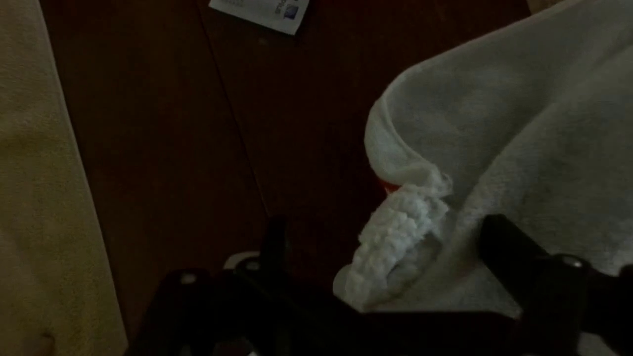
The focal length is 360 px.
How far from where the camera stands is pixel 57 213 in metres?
0.331

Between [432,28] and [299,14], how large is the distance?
0.086 metres

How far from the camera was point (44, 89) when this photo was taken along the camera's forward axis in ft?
1.112

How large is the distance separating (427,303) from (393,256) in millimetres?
27

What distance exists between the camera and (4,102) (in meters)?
0.358

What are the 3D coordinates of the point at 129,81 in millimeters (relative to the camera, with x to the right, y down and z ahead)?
(-158, -83, 303)

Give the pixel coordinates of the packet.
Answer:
(264,13)

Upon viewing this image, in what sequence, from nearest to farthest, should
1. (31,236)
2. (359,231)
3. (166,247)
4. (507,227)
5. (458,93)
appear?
(507,227), (458,93), (359,231), (166,247), (31,236)

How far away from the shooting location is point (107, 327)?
30.8 cm

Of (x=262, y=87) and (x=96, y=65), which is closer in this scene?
(x=262, y=87)

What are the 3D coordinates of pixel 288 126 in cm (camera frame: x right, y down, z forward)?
(-2.1, -3.7, 24.6)

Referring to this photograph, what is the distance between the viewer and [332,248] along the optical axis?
23.5 cm

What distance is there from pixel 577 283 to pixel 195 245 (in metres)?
0.244

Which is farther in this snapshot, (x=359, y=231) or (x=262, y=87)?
(x=262, y=87)

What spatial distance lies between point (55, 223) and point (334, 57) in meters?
0.294

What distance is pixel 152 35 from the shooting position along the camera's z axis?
0.292 meters

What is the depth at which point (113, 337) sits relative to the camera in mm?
306

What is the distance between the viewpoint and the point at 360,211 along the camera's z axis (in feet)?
0.745
